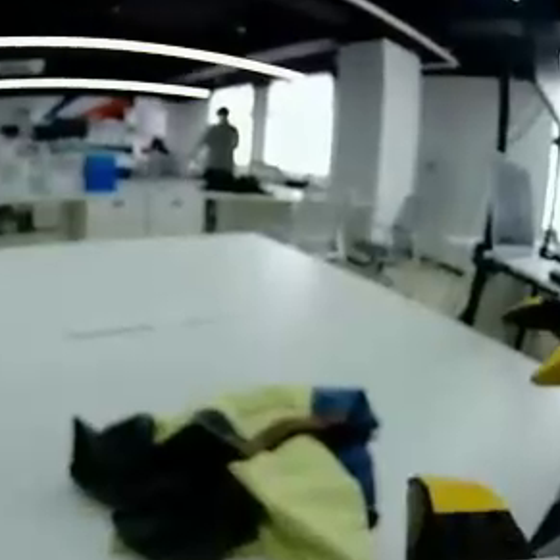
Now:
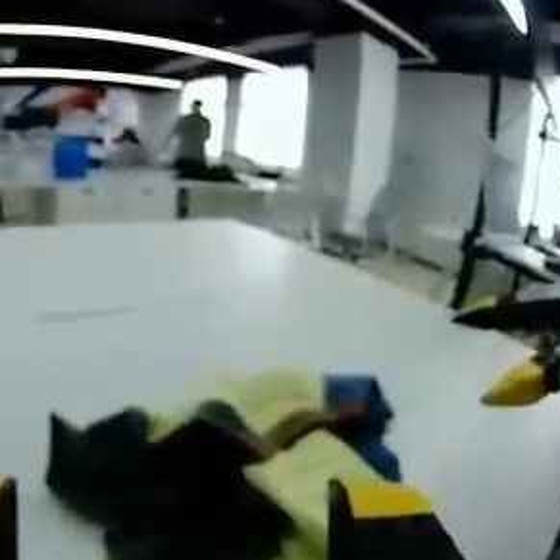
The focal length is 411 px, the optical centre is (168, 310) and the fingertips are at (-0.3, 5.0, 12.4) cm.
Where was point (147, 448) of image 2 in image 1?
[152, 447]
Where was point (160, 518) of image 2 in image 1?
[159, 503]
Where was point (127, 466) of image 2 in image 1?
[135, 461]
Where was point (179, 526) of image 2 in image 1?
[174, 509]
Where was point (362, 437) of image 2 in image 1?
[346, 443]
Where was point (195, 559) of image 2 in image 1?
[185, 537]
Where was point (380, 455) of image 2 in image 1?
[358, 459]
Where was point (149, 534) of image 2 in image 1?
[149, 515]
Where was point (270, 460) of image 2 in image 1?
[253, 459]
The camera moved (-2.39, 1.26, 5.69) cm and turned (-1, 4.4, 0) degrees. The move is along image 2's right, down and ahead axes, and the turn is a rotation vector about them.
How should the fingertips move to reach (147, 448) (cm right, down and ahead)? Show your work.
Match in image 1: (152, 447)
Lens distortion: small
Without the rotation = (152, 447) rotated by (1, -4.4, 0) degrees = (120, 440)
Disparity in x = 120 − 147 = -27 px
Pixels from centre = 120 − 168 = -48 px
Depth = (focal length × move right − pixels from centre × move ahead) / disparity = (411 × (-2.39) − (-48) × 5.69) / (-27) = (-982.29 − (-273.12)) / (-27) = -709.17 / (-27) = 26.3 cm
Right of the camera ≈ -1.4 cm
Down from the camera ≈ 9.2 cm
Offset = (right, down, depth) − fingertips = (-1.4, 9.2, 26.3) − (-0.3, 5.0, 12.4) = (-1.1, 4.2, 13.9) cm
Between the fingers? no
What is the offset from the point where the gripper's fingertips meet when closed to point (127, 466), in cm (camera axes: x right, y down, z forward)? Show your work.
Match in image 1: (135, 461)
Lens distortion: small
Without the rotation = (135, 461) rotated by (1, -4.4, 0) degrees = (103, 454)
Disparity in x = 103 − 127 = -24 px
Pixels from centre = 103 − 168 = -65 px
Depth = (focal length × move right − pixels from centre × move ahead) / disparity = (411 × (-2.39) − (-65) × 5.69) / (-24) = (-982.29 − (-369.85)) / (-24) = -612.44 / (-24) = 25.5 cm
Right of the camera ≈ -2.7 cm
Down from the camera ≈ 10.2 cm
Offset = (right, down, depth) − fingertips = (-2.7, 10.2, 25.5) − (-0.3, 5.0, 12.4) = (-2.4, 5.2, 13.1) cm
Between the fingers? no
